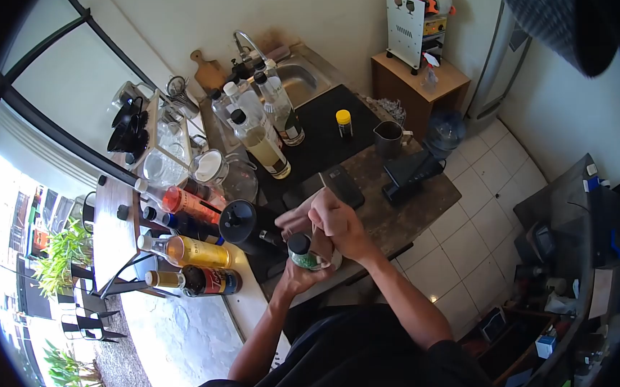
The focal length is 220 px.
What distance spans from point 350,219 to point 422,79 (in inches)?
41.30

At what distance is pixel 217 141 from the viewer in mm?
807

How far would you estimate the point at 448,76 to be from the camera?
918 millimetres

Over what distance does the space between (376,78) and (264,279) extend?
1337mm

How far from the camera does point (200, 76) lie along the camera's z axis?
0.816 metres

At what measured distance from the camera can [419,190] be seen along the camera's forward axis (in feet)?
1.798

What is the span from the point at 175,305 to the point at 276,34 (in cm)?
210.6

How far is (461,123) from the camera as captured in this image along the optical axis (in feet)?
3.306

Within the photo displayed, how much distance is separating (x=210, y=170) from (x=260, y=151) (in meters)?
0.137

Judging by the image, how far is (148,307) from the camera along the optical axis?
1505 mm

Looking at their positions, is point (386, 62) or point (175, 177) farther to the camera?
point (386, 62)

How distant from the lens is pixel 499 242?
102.1 centimetres

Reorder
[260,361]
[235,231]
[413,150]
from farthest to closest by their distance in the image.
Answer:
1. [413,150]
2. [235,231]
3. [260,361]

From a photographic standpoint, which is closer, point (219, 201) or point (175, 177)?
point (175, 177)

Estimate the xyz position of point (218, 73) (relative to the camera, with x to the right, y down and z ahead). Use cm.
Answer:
(-42.2, -55.8, 85.0)

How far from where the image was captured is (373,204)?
0.575 m

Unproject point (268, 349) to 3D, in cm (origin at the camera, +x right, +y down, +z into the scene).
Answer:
(-8.2, 30.2, 34.5)

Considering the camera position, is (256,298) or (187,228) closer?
(187,228)

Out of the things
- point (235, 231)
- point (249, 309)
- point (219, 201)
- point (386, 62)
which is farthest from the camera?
point (386, 62)

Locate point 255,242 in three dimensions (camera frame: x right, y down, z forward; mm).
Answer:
(-143, 127, 559)

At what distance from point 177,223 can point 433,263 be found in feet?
4.371

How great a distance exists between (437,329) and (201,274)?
0.483 meters

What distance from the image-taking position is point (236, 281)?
53.6 centimetres
